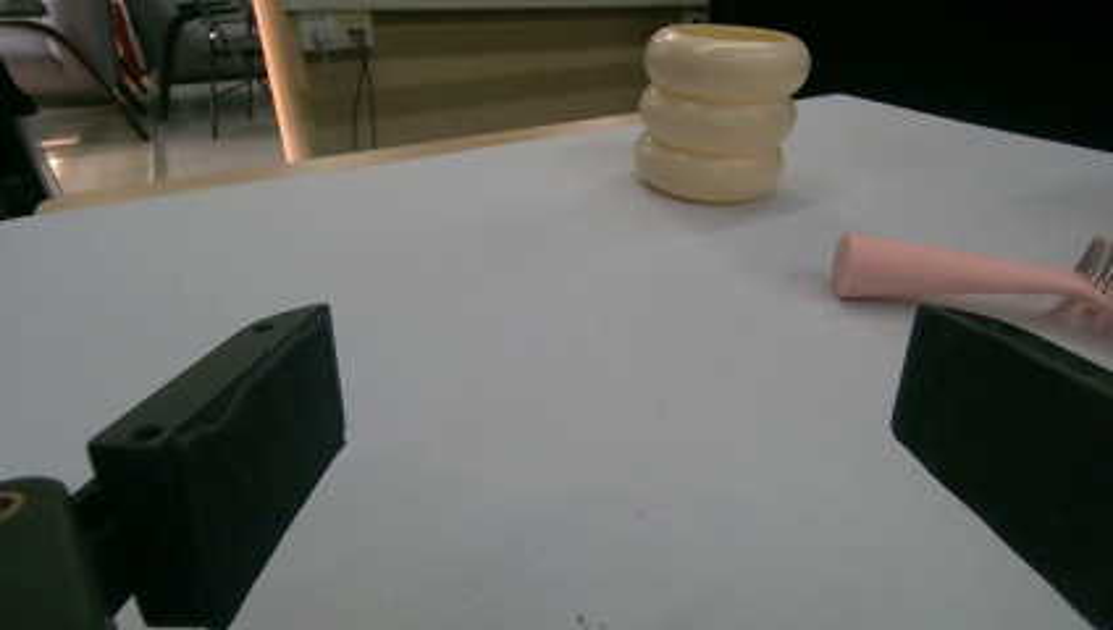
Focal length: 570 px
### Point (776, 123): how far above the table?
Its height is 55 millimeters.

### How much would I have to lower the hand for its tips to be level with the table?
The drop is 83 millimeters.

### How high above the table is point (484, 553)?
Its height is 0 millimeters.

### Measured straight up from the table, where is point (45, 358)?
It's 0 millimeters up.

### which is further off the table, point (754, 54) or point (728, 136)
It's point (754, 54).

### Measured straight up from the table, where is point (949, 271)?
It's 22 millimeters up.

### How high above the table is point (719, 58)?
It's 91 millimeters up.

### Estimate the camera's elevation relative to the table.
It's 145 millimeters up.

